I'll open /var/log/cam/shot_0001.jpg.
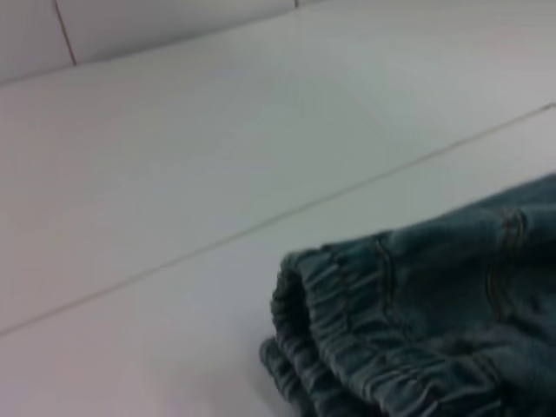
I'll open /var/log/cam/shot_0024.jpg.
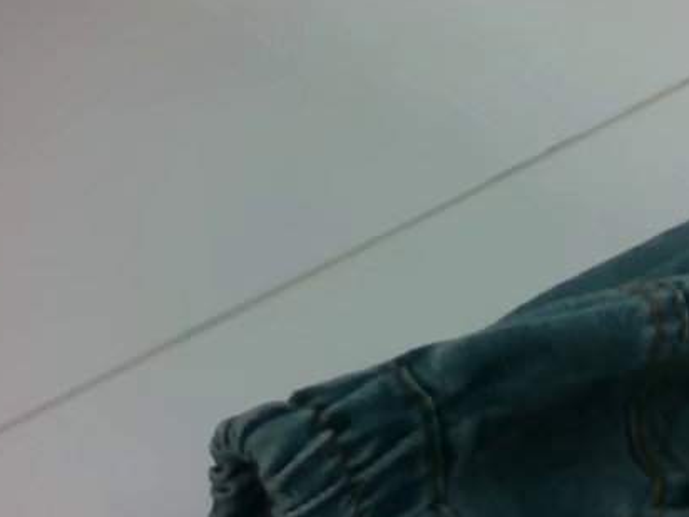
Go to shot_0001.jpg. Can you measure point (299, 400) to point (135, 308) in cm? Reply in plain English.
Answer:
The distance of point (299, 400) from point (135, 308) is about 12.5 cm.
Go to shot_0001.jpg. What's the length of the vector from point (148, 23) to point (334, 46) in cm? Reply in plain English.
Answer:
A straight line from point (148, 23) to point (334, 46) would be 31.5 cm long.
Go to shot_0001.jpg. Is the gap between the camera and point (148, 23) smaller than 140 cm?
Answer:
yep
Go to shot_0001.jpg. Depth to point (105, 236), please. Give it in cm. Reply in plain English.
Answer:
In camera coordinates, point (105, 236) has a depth of 39.3 cm.
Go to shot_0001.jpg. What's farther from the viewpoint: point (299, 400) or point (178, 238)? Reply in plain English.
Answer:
Between point (299, 400) and point (178, 238), the one lying at greater depth is point (178, 238).
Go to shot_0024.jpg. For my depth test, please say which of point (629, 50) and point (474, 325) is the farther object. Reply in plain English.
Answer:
Given point (629, 50) and point (474, 325), the farther one from the lens is point (629, 50).
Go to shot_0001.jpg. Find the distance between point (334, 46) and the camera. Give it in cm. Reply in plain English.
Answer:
The z-distance from the camera to point (334, 46) is 71.6 cm.
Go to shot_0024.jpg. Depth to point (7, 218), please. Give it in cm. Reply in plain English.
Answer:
Point (7, 218) appears at a camera distance of 44.8 cm.
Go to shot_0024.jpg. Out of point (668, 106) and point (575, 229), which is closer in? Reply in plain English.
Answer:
In the depth comparison of point (668, 106) and point (575, 229), the closer one is point (575, 229).
